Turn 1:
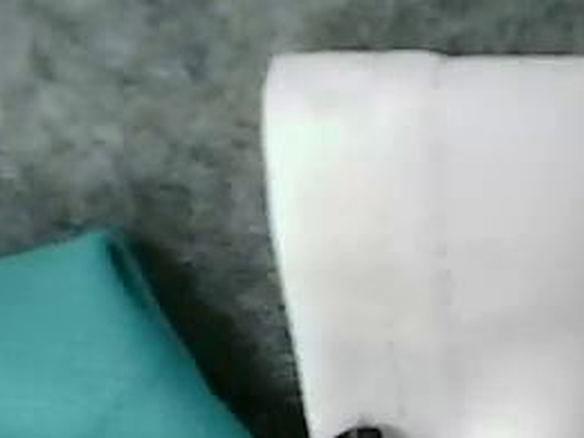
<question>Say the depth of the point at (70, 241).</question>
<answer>14.1 centimetres</answer>
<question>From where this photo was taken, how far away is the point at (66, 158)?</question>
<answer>14.6 centimetres</answer>
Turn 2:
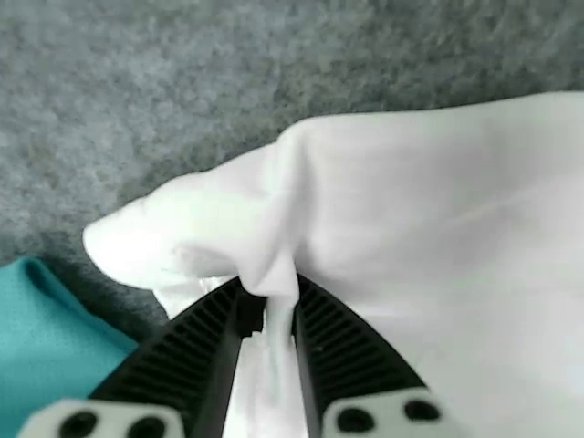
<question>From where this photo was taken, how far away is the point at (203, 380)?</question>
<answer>9.0 centimetres</answer>
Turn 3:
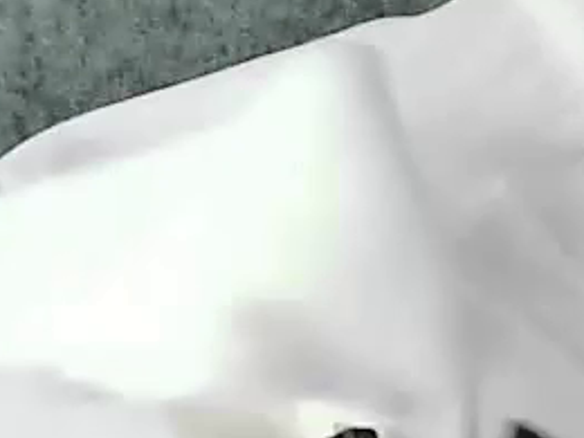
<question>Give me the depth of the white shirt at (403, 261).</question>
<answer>17.5 centimetres</answer>
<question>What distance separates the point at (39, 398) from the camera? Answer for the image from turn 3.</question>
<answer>18.5 centimetres</answer>
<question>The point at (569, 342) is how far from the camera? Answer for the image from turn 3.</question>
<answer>18.4 centimetres</answer>
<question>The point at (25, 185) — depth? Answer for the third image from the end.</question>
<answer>14.8 centimetres</answer>
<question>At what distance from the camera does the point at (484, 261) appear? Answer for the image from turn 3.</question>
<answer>18.4 centimetres</answer>
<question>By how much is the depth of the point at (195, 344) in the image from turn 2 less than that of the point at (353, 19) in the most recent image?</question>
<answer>11.1 centimetres</answer>
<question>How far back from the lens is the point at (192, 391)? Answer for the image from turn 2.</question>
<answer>8.6 centimetres</answer>
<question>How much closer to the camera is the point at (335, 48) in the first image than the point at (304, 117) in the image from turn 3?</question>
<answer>4.5 centimetres</answer>
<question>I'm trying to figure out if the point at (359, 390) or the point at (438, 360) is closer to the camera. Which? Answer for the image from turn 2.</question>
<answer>The point at (359, 390)</answer>
